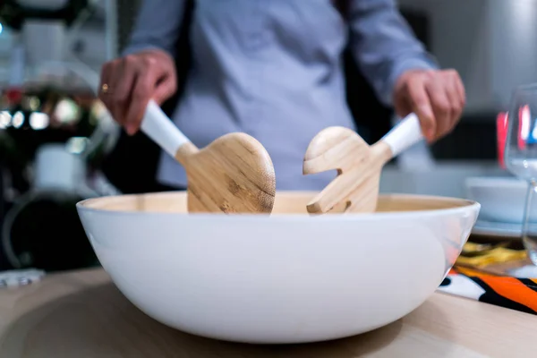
[INFO] the large white ceramic bowl @ column 277, row 262 distance from lens: 0.556 meters
[INFO] distance from camera to the shirt cuff @ column 402, row 70: 1.051 meters
